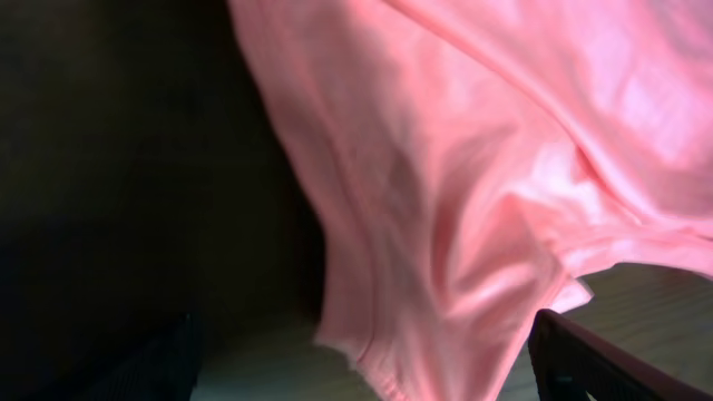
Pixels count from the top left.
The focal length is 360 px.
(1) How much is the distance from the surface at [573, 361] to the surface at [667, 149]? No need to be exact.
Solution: 201 millimetres
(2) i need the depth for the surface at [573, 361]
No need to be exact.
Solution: 76 millimetres
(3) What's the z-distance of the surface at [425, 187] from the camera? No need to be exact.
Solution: 138 millimetres
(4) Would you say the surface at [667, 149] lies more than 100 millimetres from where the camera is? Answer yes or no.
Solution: yes
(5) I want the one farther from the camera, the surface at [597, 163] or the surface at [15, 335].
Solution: the surface at [597, 163]
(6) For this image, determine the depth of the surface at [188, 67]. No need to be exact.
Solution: 102 millimetres
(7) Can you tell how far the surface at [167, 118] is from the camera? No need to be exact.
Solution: 98 millimetres
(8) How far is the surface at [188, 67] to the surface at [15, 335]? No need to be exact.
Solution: 77 millimetres
